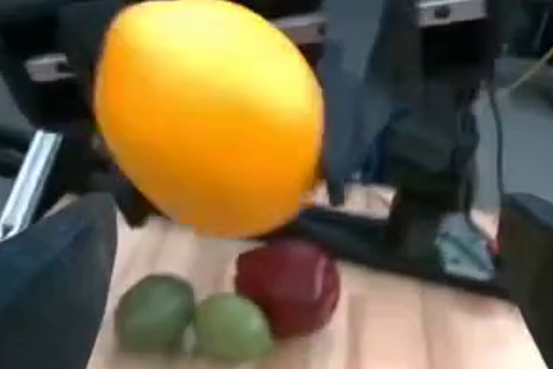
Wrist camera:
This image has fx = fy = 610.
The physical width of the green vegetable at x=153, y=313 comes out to 56 mm.
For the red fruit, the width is 78 mm.
